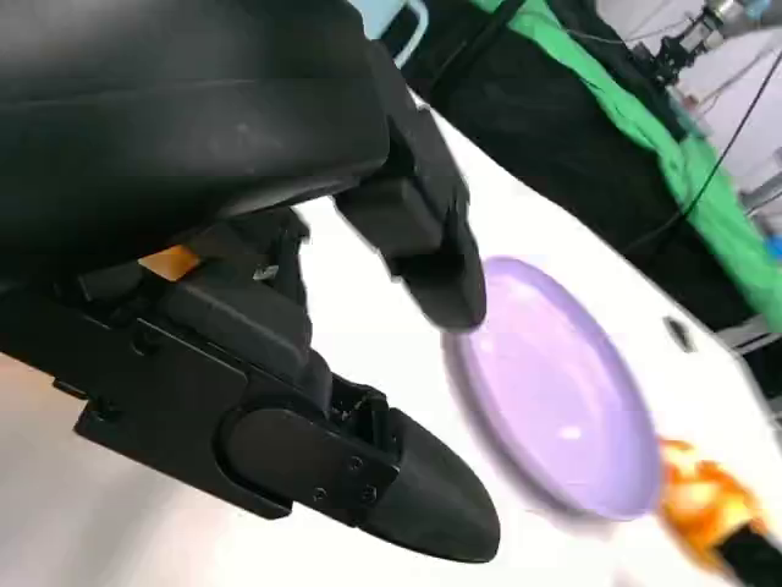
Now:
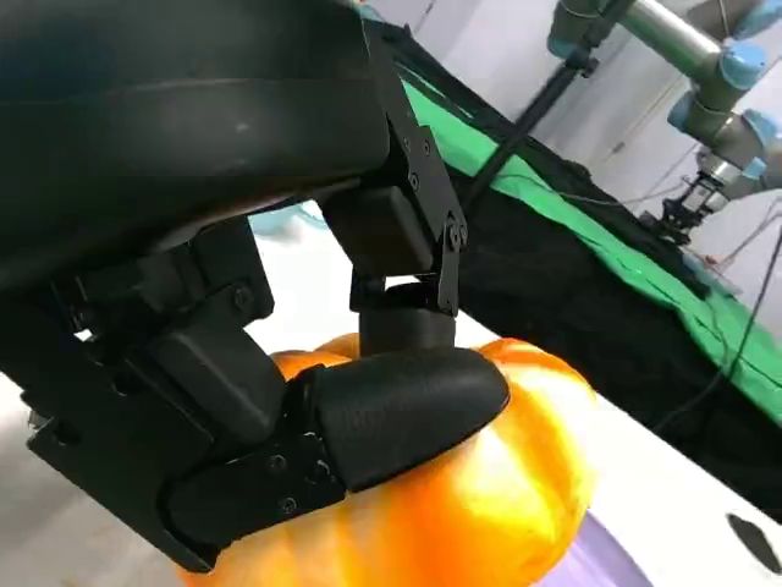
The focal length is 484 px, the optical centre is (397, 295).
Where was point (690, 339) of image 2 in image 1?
[662, 181]
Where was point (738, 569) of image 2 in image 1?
[664, 347]
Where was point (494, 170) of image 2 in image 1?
[511, 9]
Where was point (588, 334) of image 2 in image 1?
[577, 173]
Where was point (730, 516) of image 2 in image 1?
[665, 318]
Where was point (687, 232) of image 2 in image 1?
[677, 72]
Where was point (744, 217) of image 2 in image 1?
[735, 56]
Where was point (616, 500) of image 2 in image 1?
[593, 300]
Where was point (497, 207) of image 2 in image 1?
[511, 46]
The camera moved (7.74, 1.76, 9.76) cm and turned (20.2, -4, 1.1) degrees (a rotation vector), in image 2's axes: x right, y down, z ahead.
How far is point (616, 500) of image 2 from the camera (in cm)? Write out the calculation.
Match in image 1: (593, 300)
Lens distortion: small
With the camera's turn undone = (593, 300) rotated by (-20.2, 4, -1.1) degrees = (651, 477)
Shift in x = 651 - 616 = 35 px
Pixels from centre = 651 - 397 = 254 px
Depth = (focal length * move right - pixels from centre * move ahead) / shift = (484 * 7.74 - 254 * 9.76) / 35 = (3746.16 - 2479.04) / 35 = 1267.12 / 35 = 36.2 cm
